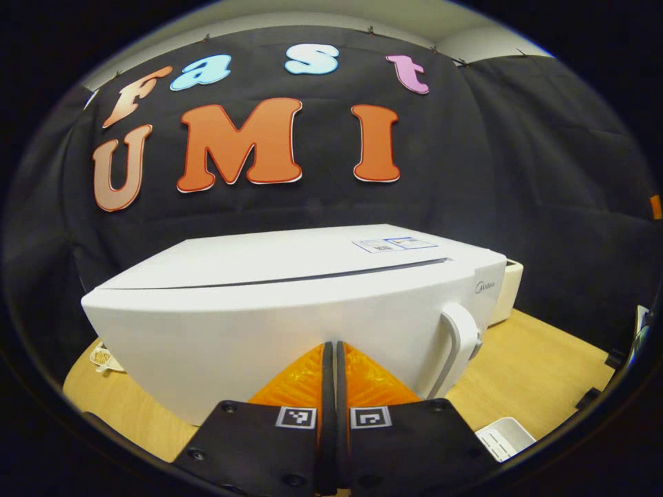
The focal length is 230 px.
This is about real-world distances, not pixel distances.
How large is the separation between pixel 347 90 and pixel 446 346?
31.75 inches

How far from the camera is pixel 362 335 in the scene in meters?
0.142

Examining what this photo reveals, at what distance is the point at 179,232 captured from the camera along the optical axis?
21.45 inches

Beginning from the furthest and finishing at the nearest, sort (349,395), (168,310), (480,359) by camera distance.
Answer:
(480,359)
(168,310)
(349,395)

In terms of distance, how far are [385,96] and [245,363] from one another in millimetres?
882

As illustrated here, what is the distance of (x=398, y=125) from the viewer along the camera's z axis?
2.058ft

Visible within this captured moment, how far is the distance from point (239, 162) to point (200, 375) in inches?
23.16

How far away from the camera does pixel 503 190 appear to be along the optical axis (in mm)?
728

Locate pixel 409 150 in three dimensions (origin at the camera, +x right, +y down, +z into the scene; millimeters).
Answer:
(268, -380, 655)

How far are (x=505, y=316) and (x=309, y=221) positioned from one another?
0.598 meters

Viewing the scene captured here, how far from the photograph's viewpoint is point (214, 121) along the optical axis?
0.485 metres

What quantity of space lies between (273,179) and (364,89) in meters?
0.494

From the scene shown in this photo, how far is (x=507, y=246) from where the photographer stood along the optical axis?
73.9cm

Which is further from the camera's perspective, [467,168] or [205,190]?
[467,168]

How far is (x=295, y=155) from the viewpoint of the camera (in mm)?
574

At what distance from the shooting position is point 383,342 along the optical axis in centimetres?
14.7

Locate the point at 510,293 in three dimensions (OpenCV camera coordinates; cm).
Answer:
(38.2, 10.7, 34.7)

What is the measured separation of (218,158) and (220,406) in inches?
25.46

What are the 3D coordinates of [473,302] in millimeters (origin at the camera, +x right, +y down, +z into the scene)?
(135, 58, 174)

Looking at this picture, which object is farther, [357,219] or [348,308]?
[357,219]

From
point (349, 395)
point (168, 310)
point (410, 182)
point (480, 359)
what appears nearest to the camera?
point (349, 395)

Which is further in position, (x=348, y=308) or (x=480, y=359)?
(x=480, y=359)

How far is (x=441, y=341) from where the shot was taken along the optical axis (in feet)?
0.533
